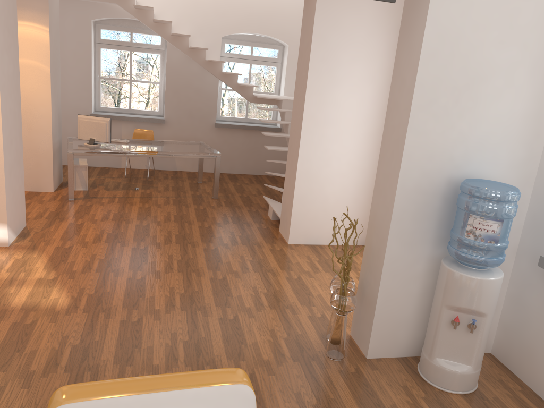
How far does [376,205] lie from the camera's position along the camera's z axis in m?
3.59

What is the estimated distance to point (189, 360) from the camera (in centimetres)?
341

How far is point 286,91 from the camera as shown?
936cm

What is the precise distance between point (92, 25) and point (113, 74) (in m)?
2.22

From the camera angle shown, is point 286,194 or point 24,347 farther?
point 286,194

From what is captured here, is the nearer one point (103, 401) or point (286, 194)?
point (103, 401)

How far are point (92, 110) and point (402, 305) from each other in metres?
7.16

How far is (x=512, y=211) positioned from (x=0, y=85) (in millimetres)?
4644

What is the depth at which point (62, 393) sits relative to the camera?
202cm

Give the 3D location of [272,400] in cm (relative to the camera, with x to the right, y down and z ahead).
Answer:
(1, 129, 309)

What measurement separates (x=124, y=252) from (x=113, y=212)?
1.47 meters

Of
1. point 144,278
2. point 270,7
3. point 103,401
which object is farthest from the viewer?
point 270,7

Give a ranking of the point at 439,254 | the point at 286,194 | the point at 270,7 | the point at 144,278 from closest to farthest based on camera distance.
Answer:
the point at 439,254
the point at 144,278
the point at 286,194
the point at 270,7

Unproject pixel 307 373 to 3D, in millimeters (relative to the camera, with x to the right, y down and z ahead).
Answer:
(256, 1228, 3408)

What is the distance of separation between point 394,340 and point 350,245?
2.53 metres

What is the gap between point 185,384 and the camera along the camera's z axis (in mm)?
2146

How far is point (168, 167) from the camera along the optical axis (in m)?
9.29

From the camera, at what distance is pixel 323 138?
566 centimetres

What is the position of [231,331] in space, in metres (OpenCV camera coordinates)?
(-0.33, 1.04, 3.86)

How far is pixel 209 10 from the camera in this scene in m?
8.64

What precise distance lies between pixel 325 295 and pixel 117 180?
4.93m

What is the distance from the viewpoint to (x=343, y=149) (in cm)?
575

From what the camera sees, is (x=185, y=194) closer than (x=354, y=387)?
No
